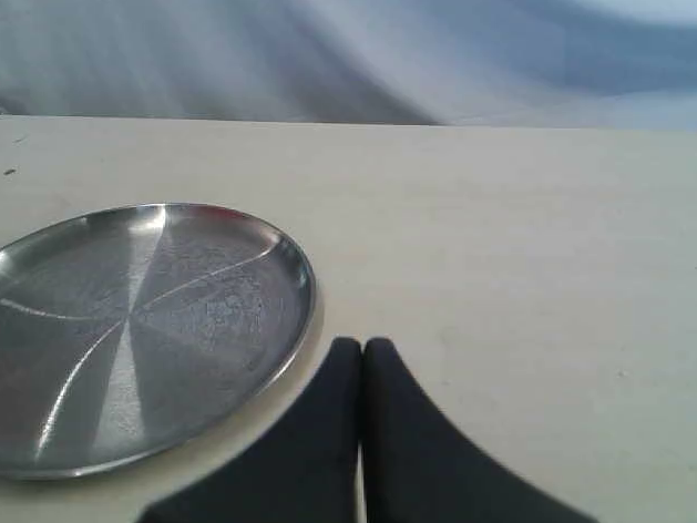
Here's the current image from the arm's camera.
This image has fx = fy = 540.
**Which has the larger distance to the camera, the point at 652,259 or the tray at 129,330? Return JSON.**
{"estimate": "point at 652,259"}

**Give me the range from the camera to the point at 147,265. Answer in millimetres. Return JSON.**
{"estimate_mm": 448}

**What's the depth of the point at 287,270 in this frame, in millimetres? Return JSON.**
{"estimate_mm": 440}

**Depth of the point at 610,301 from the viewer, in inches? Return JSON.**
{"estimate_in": 16.6}

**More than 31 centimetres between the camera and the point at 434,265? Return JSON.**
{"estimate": true}

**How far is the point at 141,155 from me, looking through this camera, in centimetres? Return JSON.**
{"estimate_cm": 62.6}

